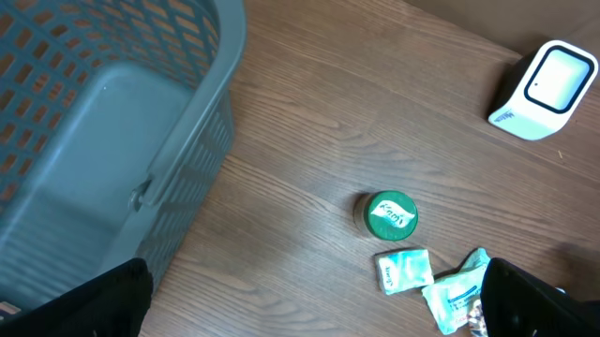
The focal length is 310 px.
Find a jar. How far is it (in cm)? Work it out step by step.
Position in the image: (391, 214)
Edge pixels: (385, 191), (385, 240)
Size in pixels = 240 - 191 = 49 px
Physical size ≈ 6.2 cm
Distance from the camera = focal length × physical size / size in pixels = 310 × 6.2 / 49 = 39.2 cm
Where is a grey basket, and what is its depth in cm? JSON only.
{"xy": [104, 112], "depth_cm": 45.0}
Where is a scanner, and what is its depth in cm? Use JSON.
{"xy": [546, 89], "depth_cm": 44.0}
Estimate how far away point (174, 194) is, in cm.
28.1
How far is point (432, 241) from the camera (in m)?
0.47
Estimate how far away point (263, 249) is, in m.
0.46
